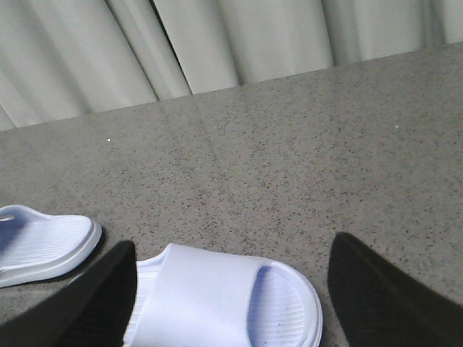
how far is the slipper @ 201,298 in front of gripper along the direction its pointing 0.11 metres
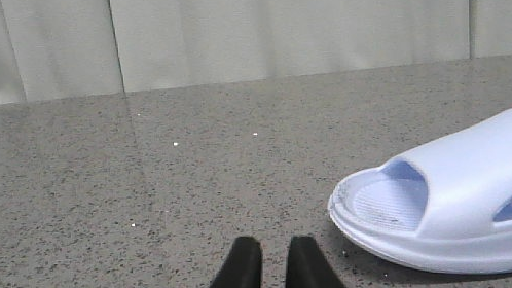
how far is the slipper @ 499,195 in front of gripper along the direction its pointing 0.12 metres
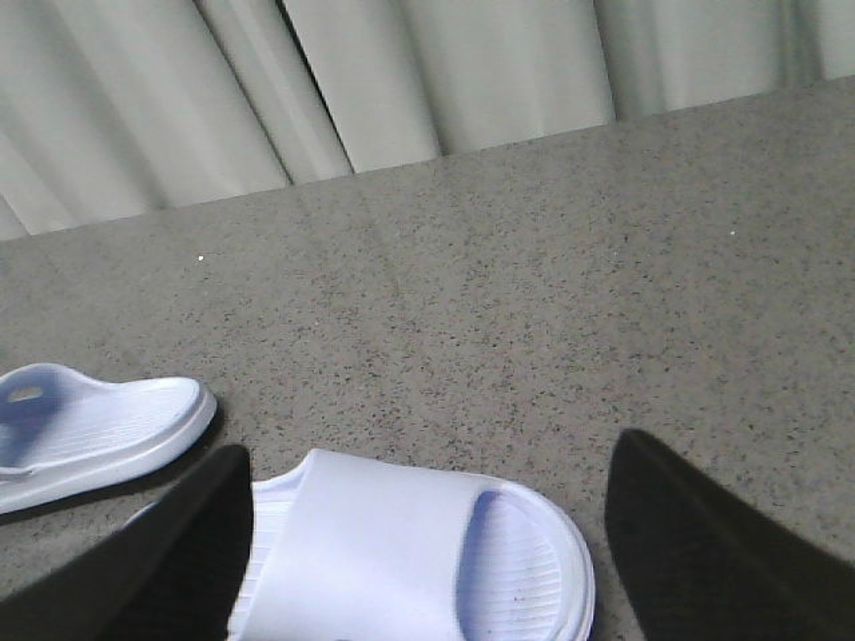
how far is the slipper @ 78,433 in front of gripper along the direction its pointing 0.27 metres
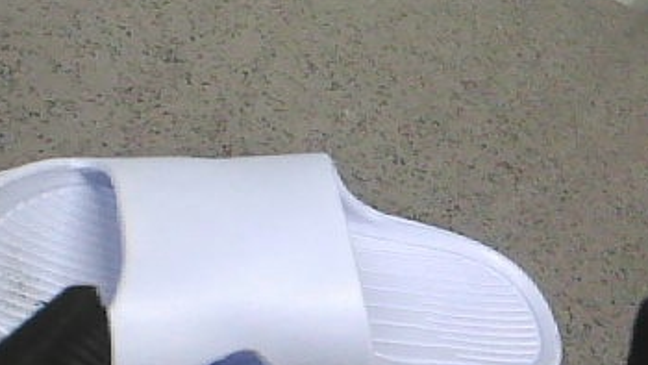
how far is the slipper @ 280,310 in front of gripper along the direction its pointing 0.14 metres
